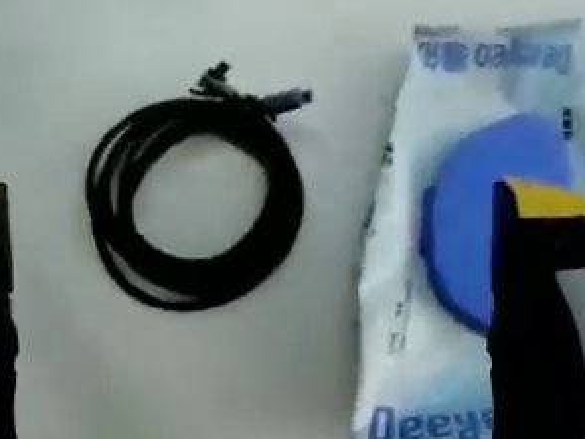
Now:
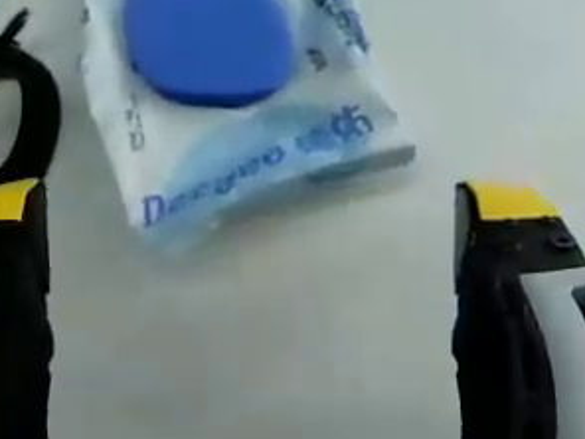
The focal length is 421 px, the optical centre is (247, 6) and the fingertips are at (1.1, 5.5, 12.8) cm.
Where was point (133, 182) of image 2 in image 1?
[374, 386]
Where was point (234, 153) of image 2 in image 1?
[485, 399]
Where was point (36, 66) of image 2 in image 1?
[287, 160]
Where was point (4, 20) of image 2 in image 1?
[274, 88]
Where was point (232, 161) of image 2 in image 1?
[479, 405]
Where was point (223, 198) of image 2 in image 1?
out of view
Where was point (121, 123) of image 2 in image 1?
[387, 315]
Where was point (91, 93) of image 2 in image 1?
[369, 263]
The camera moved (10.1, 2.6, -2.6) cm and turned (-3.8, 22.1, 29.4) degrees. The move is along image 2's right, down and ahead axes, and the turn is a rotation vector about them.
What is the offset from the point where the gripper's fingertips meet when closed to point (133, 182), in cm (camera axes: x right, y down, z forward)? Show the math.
In image 1: (374, 386)
Lens distortion: too large to triangulate
Depth by eye ≈ 14.3 cm
Right of the camera ≈ -4.2 cm
Down from the camera ≈ 6.6 cm
Offset = (right, down, depth) - fingertips = (-4.2, 6.6, 14.3) - (1.1, 5.5, 12.8) = (-5.3, 1.1, 1.5) cm
If I closed now, would that point be between the fingertips? no
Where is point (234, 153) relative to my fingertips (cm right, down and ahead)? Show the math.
In image 1: (485, 399)
Lens distortion: too large to triangulate
Depth by eye ≈ 14.8 cm
Right of the camera ≈ -0.5 cm
Down from the camera ≈ 5.4 cm
Offset = (right, down, depth) - fingertips = (-0.5, 5.4, 14.8) - (1.1, 5.5, 12.8) = (-1.6, -0.1, 2.0) cm
If I closed now, would that point be between the fingertips? no
